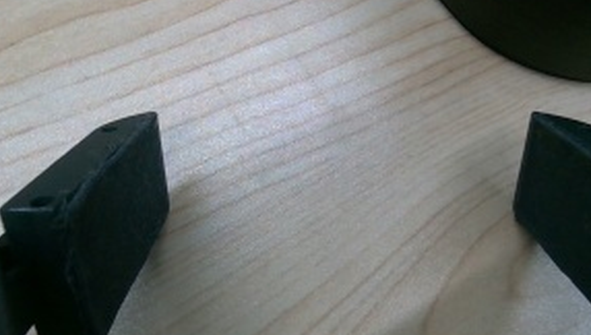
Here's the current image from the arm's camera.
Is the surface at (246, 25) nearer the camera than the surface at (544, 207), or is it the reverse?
The surface at (544, 207).

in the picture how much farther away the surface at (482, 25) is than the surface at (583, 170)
~4.2 centimetres.

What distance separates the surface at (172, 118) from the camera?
~11.1 centimetres.

